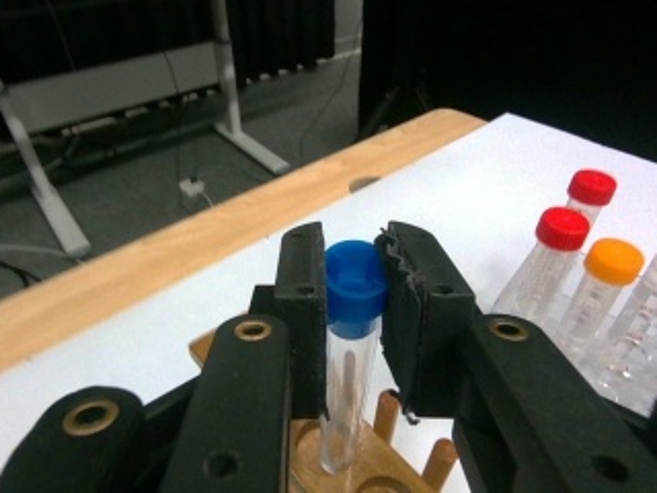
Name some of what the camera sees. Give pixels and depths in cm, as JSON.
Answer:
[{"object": "blue cap", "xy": [354, 309], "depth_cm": 8.8}]

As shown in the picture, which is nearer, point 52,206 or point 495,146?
point 495,146

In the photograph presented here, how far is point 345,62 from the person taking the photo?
2.699 m

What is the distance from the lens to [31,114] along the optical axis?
1372 millimetres

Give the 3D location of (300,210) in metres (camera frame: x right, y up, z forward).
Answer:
(-0.029, 0.037, 0.464)

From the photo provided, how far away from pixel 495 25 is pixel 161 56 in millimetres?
1090

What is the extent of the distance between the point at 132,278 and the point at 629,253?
35.5cm

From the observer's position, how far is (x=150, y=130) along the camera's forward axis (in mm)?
1951

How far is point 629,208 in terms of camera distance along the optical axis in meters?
0.439

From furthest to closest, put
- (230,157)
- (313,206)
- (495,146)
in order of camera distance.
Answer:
1. (230,157)
2. (495,146)
3. (313,206)

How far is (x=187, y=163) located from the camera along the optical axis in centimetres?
172.9

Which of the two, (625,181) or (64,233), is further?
(64,233)

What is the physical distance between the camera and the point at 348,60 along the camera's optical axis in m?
2.713

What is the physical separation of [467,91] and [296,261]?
4.687 feet

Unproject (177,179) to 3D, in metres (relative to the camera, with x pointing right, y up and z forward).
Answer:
(-0.562, 0.248, 1.641)

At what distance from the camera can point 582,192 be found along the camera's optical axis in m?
0.237

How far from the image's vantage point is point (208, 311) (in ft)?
1.079

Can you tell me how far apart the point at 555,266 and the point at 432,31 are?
1.395 meters
